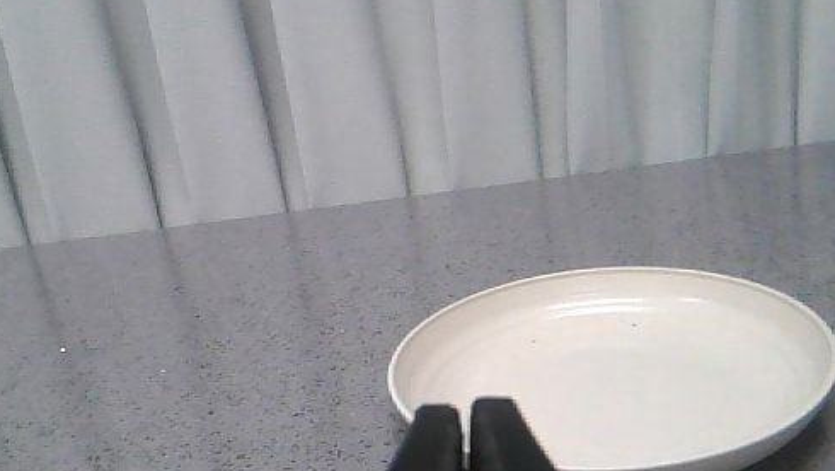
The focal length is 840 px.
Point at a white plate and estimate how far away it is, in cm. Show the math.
Location: (656, 379)
Edges: (389, 382), (832, 382)
Span in the image = 832 - 389 = 443 px
Real span ≈ 18.6 cm
Distance = focal length × real span / span in the image = 840 × 18.6 / 443 = 35.3 cm
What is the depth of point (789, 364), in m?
0.373
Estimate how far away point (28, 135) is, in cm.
79.2
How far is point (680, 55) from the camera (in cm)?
78.6
